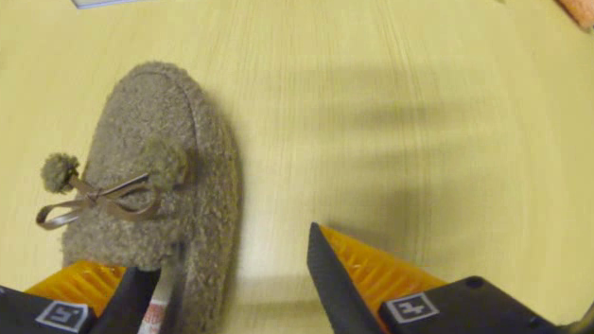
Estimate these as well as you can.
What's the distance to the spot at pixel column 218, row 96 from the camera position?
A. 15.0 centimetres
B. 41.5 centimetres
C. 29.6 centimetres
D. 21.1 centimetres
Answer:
D.
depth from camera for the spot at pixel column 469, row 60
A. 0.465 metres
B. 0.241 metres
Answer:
B.
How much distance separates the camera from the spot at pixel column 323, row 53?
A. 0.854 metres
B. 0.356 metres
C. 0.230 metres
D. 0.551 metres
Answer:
C.
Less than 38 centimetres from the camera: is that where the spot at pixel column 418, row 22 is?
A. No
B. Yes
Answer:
B.
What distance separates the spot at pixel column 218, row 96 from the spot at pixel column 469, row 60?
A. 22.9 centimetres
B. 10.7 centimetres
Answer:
A.
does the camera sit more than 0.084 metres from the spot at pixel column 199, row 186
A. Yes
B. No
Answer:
A.
